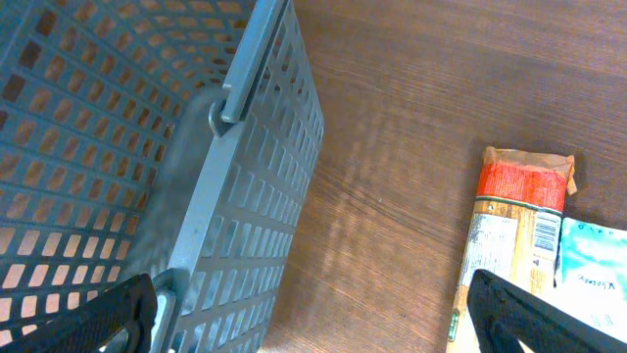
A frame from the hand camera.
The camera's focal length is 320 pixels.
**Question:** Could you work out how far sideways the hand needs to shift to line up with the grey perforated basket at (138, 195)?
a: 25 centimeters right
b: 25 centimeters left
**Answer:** b

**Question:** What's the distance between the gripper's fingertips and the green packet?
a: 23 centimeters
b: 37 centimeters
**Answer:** b

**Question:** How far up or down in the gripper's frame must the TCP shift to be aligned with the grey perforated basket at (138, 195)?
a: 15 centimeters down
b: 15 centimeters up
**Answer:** a

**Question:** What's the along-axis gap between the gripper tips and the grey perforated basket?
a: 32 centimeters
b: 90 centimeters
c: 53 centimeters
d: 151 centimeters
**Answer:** a

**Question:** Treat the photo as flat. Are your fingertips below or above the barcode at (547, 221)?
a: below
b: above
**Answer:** a

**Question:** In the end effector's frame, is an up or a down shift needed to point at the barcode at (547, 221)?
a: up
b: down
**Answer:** b

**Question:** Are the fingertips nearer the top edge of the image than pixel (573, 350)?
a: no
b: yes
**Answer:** b

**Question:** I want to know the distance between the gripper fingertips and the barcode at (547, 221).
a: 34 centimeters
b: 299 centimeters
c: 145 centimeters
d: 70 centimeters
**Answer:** a

